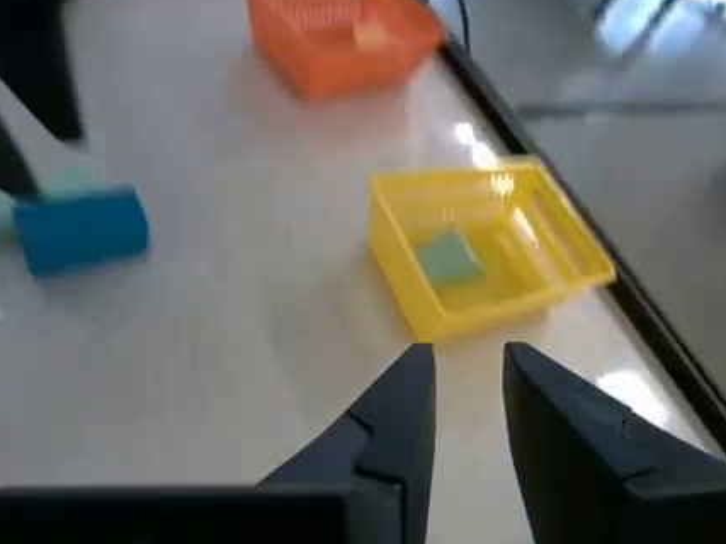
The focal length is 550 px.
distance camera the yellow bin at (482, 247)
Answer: 1.4 feet
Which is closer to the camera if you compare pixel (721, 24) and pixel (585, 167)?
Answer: pixel (585, 167)
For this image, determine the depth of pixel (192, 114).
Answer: 1.4 feet
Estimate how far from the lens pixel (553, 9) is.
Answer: 9.3 feet
